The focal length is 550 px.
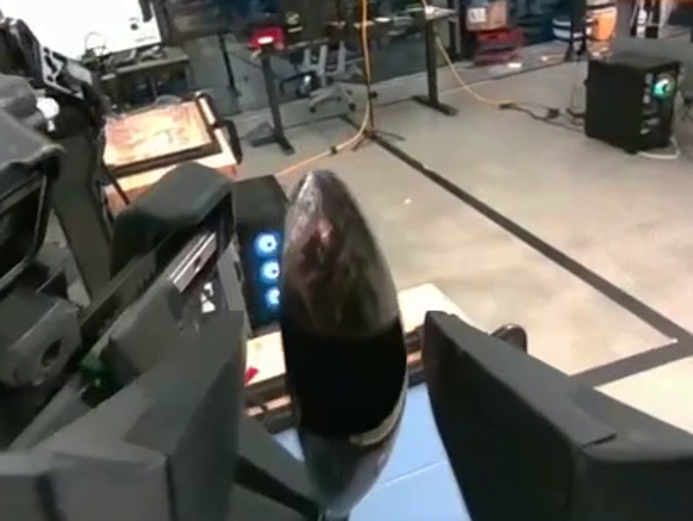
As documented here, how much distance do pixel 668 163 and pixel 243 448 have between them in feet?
11.37

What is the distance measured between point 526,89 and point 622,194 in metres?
2.08

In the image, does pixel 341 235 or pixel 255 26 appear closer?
pixel 341 235

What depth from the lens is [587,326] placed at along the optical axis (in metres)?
2.02

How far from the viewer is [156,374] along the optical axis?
7.4 centimetres

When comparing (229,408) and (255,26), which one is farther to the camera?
(255,26)

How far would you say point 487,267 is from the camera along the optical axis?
244.2 cm

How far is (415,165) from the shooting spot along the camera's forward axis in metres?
3.60

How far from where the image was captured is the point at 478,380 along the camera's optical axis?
0.283ft

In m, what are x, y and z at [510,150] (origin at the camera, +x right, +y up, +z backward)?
(1.028, 0.699, -3.579)

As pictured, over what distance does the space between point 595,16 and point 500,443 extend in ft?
16.75

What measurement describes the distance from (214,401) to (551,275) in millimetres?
2406

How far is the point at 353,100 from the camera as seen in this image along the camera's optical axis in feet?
15.55

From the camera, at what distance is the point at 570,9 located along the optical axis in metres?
5.38

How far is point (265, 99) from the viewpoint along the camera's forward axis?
4.97 meters

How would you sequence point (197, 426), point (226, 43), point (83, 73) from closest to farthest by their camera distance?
1. point (197, 426)
2. point (83, 73)
3. point (226, 43)

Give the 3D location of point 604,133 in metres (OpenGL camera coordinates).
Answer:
(1.533, 0.764, -3.430)

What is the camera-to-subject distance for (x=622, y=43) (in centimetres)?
333.2

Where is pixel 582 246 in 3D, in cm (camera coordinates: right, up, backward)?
(101.4, 6.1, -249.5)

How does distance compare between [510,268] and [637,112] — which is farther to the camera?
[637,112]

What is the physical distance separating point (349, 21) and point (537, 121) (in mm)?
1499

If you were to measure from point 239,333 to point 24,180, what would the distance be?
0.07 meters

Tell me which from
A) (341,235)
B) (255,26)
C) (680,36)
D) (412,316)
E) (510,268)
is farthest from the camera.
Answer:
(255,26)
